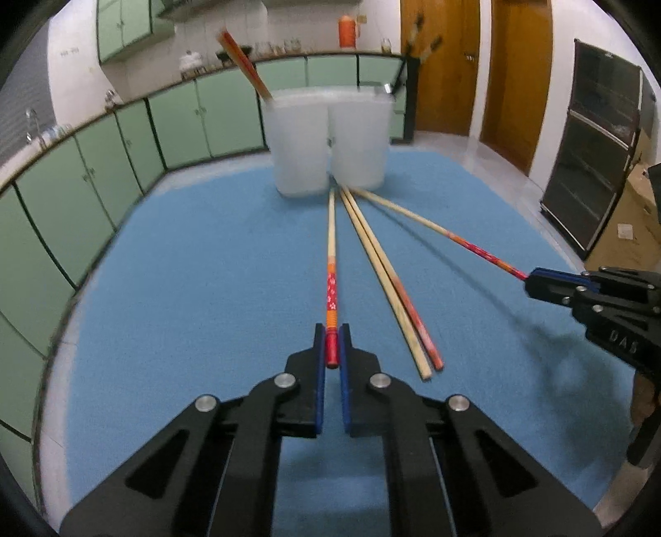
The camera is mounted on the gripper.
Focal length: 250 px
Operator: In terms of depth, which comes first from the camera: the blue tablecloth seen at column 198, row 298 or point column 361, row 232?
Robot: The blue tablecloth seen at column 198, row 298, I think.
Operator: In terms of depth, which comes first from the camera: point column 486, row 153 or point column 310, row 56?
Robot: Point column 310, row 56, I think.
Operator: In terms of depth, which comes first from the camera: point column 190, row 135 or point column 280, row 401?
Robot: Point column 280, row 401, I think.
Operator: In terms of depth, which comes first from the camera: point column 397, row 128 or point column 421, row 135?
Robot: Point column 397, row 128, I think.
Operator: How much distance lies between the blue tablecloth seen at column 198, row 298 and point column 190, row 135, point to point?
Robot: 2.08 m
